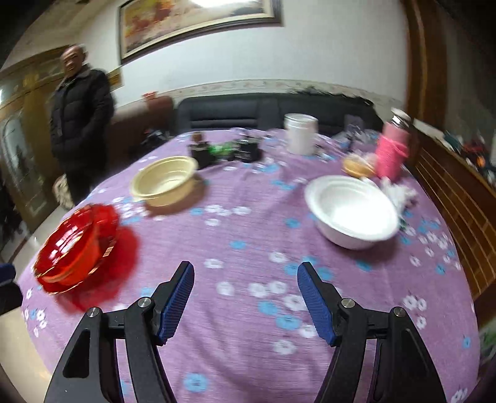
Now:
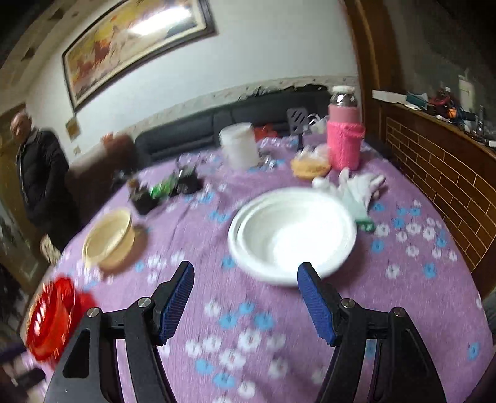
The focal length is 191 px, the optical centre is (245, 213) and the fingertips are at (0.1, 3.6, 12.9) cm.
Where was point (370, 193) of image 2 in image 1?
[405, 201]
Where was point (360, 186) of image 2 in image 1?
[398, 194]
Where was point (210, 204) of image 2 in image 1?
[273, 173]
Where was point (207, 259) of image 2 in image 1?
[272, 218]
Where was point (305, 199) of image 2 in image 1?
[364, 188]
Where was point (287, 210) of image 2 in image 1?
[350, 192]
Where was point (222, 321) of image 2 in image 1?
[287, 270]
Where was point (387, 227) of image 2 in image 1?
[413, 230]
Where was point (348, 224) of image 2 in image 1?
[394, 216]
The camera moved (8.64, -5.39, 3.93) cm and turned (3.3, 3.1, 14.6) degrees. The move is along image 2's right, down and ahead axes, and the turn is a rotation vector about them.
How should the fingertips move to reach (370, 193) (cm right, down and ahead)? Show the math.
In image 1: (405, 201)
Lens distortion: too large to triangulate
Depth ≈ 26.5 cm
Right of the camera ≈ 20.8 cm
Down from the camera ≈ -3.3 cm
From the fingertips = (right, down, depth) - fingertips = (20.8, -3.3, 26.5) - (0.1, 3.6, 12.9) = (20.7, -6.9, 13.6) cm
Would the fingertips close on that exact spot? no
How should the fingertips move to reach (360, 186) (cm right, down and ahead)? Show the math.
In image 1: (398, 194)
Lens distortion: too large to triangulate
Depth ≈ 28.0 cm
Right of the camera ≈ 19.6 cm
Down from the camera ≈ -4.6 cm
From the fingertips = (right, down, depth) - fingertips = (19.6, -4.6, 28.0) - (0.1, 3.6, 12.9) = (19.5, -8.2, 15.1) cm
Would the fingertips close on that exact spot? no
